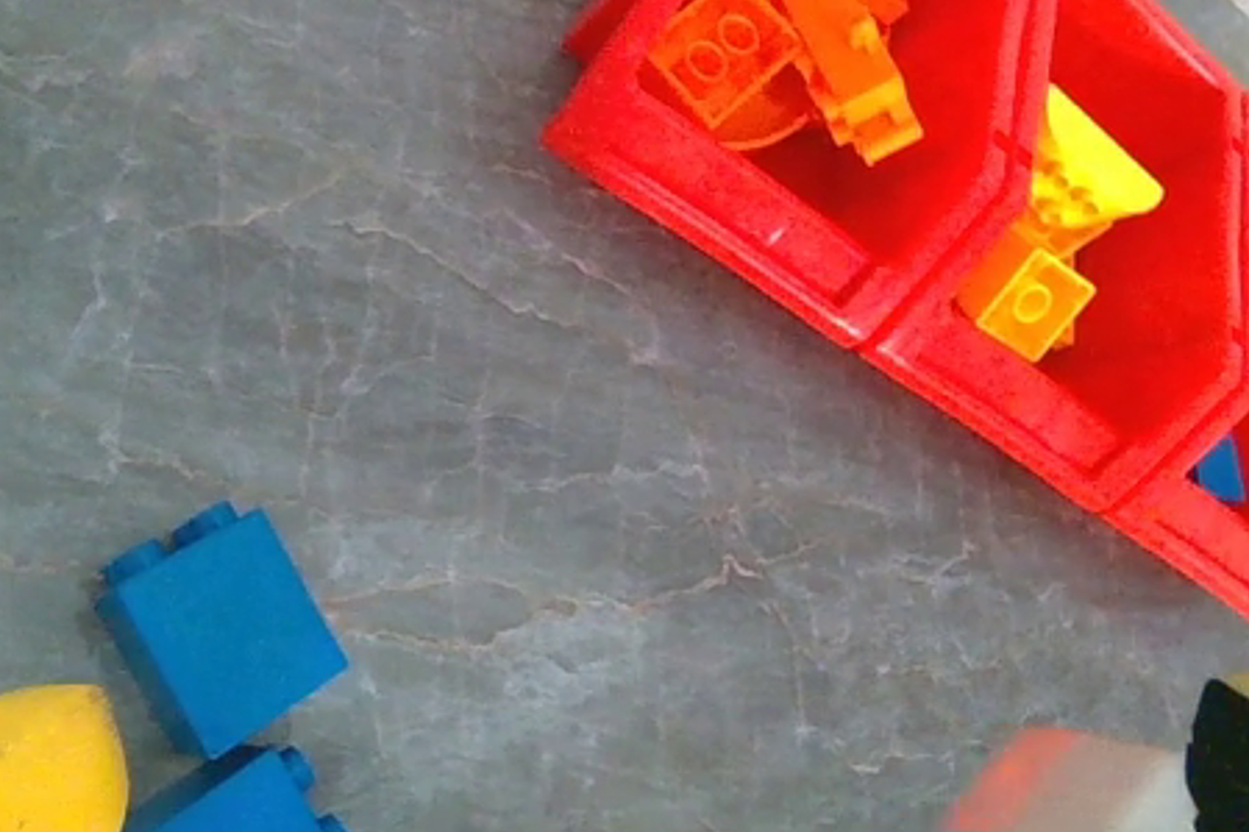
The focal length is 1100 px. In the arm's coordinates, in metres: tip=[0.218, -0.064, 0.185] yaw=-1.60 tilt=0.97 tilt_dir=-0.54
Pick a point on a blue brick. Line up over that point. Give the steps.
Blue brick: pixel (218, 627)
Where the gripper would land: (213, 736)
Gap right in the image ≈ -0.002 m
Gap up in the image ≈ 0.020 m
Image right, in the arm's axes = (cos(yaw), sin(yaw)) = (cos(-1.60), sin(-1.60)) = (-0.029, -1.000)
Image up, in the arm's axes = (-sin(yaw), cos(yaw)) = (1.000, -0.029)
Move = gap right × image right + gap up × image up = -0.002 × (-0.029, -1.000) + 0.020 × (1.000, -0.029) = (0.020, 0.001) m
Target = tip + move = (0.218, -0.064) + (0.020, 0.001) = (0.238, -0.063) m
Length of the move = √(0.020² + 0.001²) = 0.02002 m
Lined up to begin with (within 0.02 m)? 0.02002 ≥ 0.02, so no
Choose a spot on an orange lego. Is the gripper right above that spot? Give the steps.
Orange lego: pixel (855, 84)
Where the gripper would land: (213, 736)
Gap right in the image ≈ 0.151 m
Gap up in the image ≈ 0.177 m
Image right, in the arm's axes = (cos(yaw), sin(yaw)) = (cos(-1.60), sin(-1.60)) = (-0.029, -1.000)
Image up, in the arm's axes = (-sin(yaw), cos(yaw)) = (1.000, -0.029)
Move = gap right × image right + gap up × image up = 0.151 × (-0.029, -1.000) + 0.177 × (1.000, -0.029) = (0.173, -0.156) m
Target = tip + move = (0.218, -0.064) + (0.173, -0.156) = (0.391, -0.220) m
Length of the move = √(0.173² + (-0.156)²) = 0.233 m
Lined up (within 0.02 m)? 0.233 ≥ 0.02, so no
